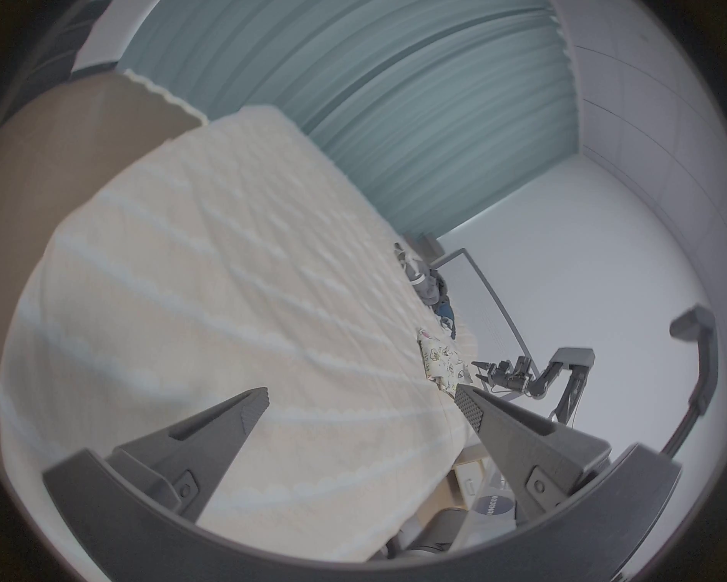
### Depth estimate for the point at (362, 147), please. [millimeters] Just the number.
1277

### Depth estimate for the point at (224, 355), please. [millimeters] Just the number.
160

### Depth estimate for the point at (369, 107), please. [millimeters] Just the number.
1051

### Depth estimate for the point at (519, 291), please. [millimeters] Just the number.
1509

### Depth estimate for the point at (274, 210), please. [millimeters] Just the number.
351

